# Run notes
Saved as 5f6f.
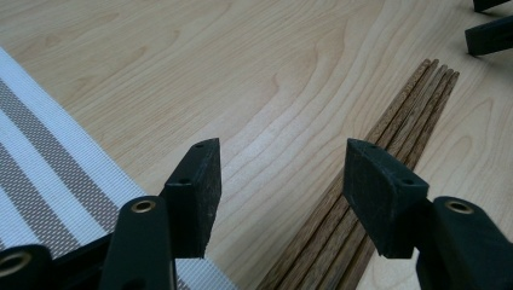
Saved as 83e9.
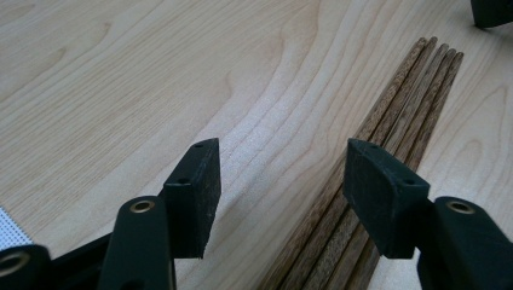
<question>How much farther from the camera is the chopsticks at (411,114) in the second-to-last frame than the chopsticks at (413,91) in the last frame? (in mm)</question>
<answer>31</answer>
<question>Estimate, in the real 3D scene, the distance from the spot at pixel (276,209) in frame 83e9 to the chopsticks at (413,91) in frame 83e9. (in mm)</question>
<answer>105</answer>
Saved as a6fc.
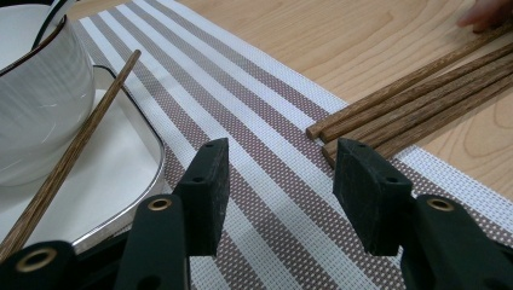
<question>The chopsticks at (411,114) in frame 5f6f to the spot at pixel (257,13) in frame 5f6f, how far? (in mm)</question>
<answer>160</answer>
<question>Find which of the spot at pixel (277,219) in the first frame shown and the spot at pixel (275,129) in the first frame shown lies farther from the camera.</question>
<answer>spot at pixel (275,129) in the first frame shown</answer>
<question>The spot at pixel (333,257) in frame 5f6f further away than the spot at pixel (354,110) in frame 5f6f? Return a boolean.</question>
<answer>False</answer>
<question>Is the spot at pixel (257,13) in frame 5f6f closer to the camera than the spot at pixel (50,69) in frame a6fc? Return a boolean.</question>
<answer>False</answer>
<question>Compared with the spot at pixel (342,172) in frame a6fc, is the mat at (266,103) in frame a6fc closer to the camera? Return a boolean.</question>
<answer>False</answer>
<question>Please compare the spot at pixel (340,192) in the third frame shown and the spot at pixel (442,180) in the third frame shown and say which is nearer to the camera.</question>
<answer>spot at pixel (340,192) in the third frame shown</answer>
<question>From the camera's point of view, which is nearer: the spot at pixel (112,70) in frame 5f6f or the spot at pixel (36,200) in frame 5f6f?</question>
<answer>spot at pixel (36,200) in frame 5f6f</answer>
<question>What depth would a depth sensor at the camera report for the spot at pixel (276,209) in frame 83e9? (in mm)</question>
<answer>118</answer>
